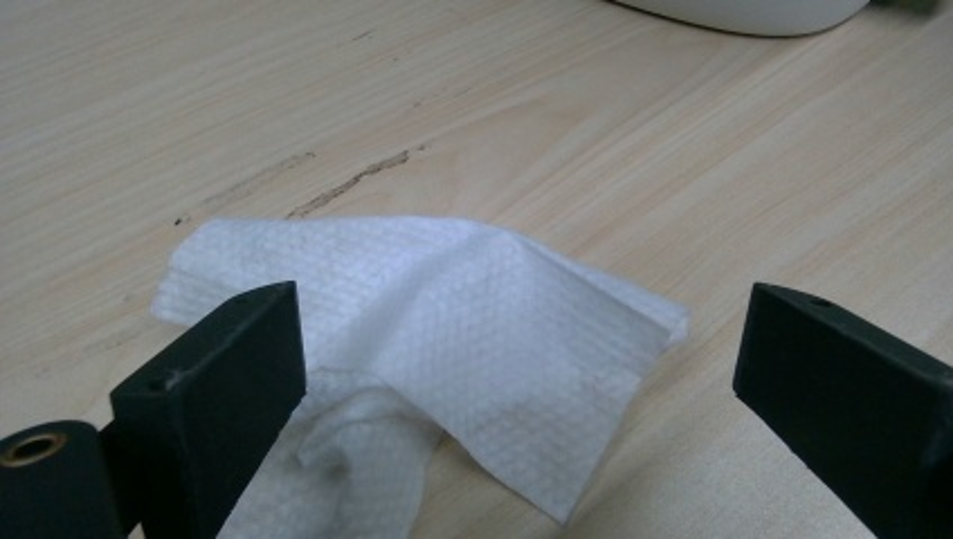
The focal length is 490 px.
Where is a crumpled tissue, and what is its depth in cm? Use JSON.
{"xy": [450, 349], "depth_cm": 13.4}
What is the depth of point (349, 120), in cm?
20.3
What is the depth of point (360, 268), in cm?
14.3
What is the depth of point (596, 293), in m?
0.139
